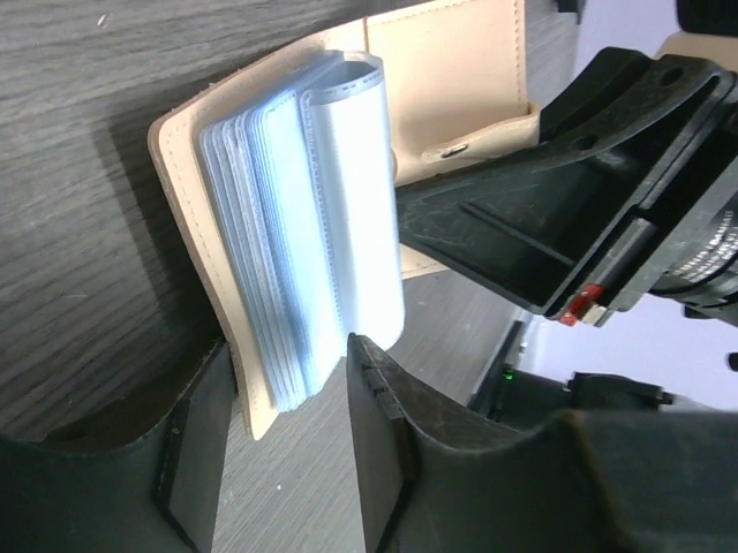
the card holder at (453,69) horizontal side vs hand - Right.
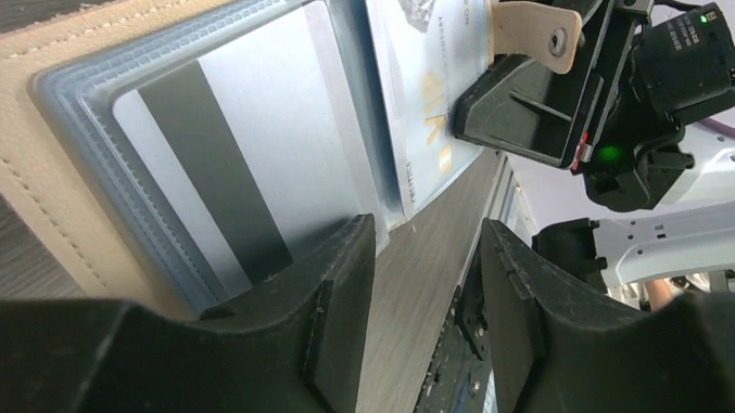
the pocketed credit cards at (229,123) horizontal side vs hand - Left.
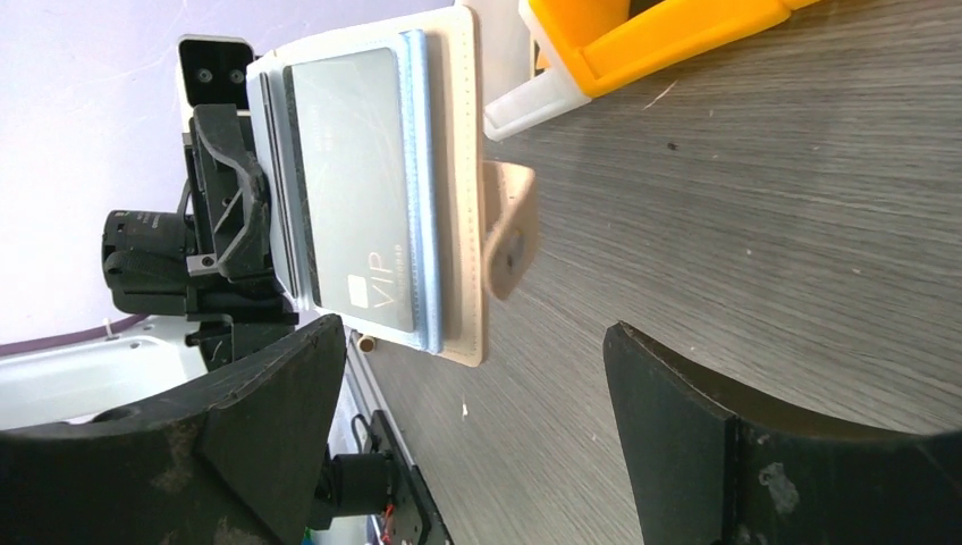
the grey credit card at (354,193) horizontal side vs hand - Left.
